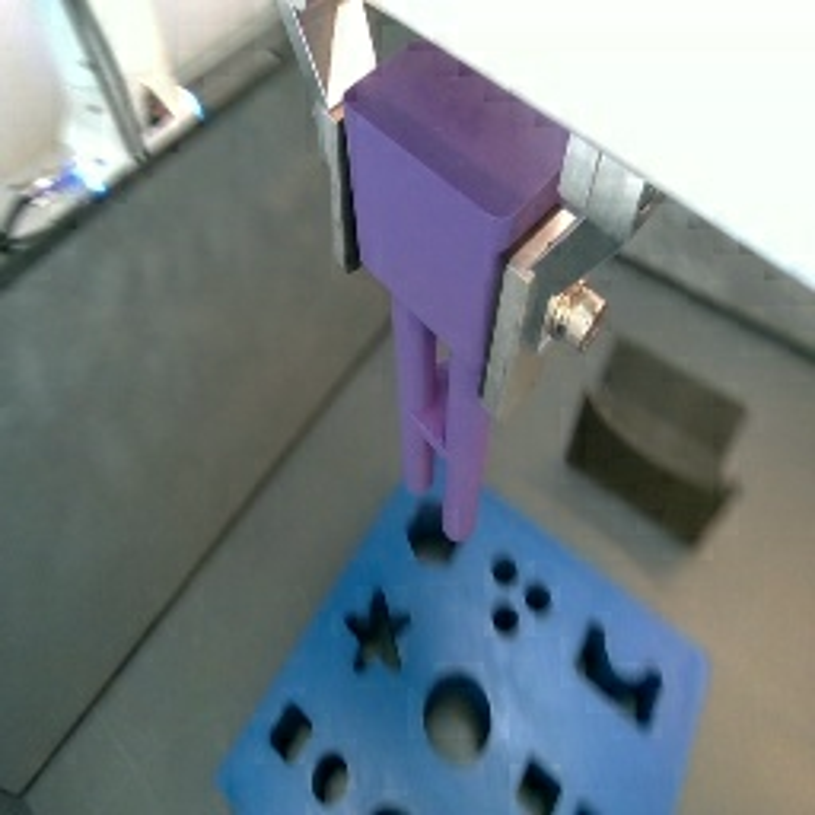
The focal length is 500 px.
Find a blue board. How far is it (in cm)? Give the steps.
Position in the image: (495, 673)
Endpoints: (297, 652), (698, 652)
Size in pixels = 698 - 297 = 401 px
True size ≈ 26.5 cm
Distance = focal length × true size / size in pixels = 500 × 26.5 / 401 = 33.0 cm
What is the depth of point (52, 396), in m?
0.355
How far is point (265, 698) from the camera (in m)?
0.321
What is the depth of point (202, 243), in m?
0.421
